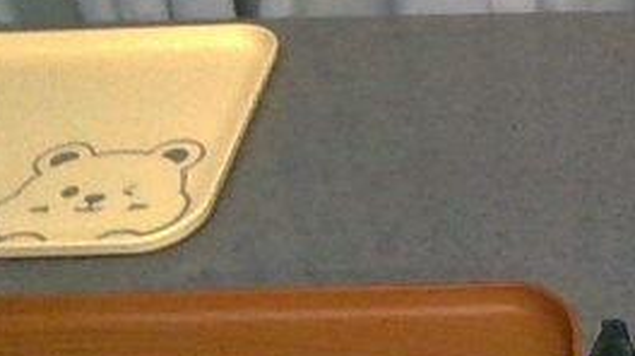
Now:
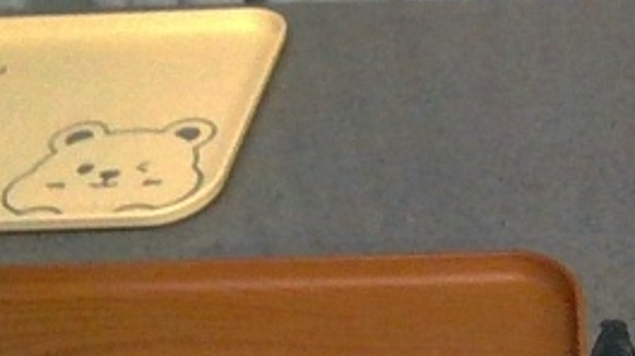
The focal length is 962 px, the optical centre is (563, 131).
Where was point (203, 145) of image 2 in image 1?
[191, 167]
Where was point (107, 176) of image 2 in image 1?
[92, 200]
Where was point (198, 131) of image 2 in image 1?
[186, 152]
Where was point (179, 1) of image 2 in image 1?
[169, 16]
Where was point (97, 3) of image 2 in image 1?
[85, 18]
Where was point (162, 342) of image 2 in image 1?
out of view
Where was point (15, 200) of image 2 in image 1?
out of view
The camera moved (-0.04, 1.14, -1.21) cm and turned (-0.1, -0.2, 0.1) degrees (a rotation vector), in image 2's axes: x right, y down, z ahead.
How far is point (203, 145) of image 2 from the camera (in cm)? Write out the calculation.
Same point in image 1: (191, 167)
Lens distortion: small
Corrected for the turn = (191, 167) rotated by (0.1, 0.2, -0.1) degrees = (195, 166)
Disparity in y = 166 - 145 = 21 px
Pixels from centre = 166 - 131 = 35 px
Depth = (focal length × move down - pixels from centre × move ahead) / disparity = (962 × 1.14 - 35 × (-1.21)) / 21 = (1096.68 - (-42.35)) / 21 = 1139.03 / 21 = 54.2 cm
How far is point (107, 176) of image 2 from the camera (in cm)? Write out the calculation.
Same point in image 1: (92, 200)
Lens distortion: small
Corrected for the turn = (92, 200) rotated by (0.1, 0.2, -0.1) degrees = (96, 199)
Disparity in y = 199 - 176 = 23 px
Pixels from centre = 199 - 131 = 68 px
Depth = (focal length × move down - pixels from centre × move ahead) / disparity = (962 × 1.14 - 68 × (-1.21)) / 23 = (1096.68 - (-82.28)) / 23 = 1178.96 / 23 = 51.3 cm
